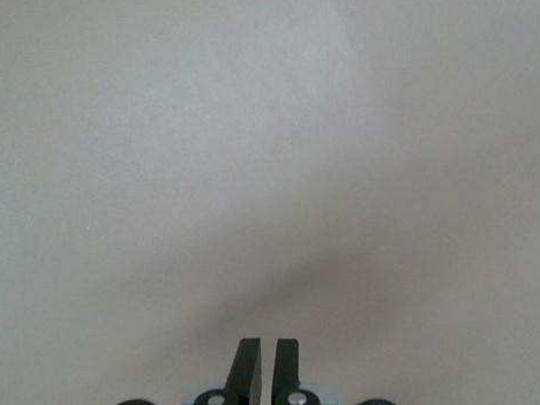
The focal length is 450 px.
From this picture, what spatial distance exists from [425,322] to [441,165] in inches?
5.90

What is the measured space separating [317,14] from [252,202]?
0.175 m

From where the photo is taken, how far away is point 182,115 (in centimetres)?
39.3

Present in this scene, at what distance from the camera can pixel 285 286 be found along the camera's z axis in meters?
0.415

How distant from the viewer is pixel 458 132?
0.402m

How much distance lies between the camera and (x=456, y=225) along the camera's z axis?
413mm

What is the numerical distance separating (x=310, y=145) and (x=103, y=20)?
0.674 feet

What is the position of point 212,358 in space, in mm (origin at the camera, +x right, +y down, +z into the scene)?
(-52, 144, 417)

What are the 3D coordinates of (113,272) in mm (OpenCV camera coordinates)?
(-138, 62, 405)

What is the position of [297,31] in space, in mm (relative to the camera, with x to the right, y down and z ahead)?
(24, -149, 386)

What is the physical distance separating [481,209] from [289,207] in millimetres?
183

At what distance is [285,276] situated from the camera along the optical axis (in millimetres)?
414

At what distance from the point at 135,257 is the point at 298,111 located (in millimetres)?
194

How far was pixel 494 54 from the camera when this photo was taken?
39.2 centimetres

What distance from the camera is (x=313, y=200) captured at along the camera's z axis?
0.407 meters

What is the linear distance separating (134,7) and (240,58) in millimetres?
98

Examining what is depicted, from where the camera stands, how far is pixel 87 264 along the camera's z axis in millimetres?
403

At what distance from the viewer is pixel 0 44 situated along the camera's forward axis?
0.378 m
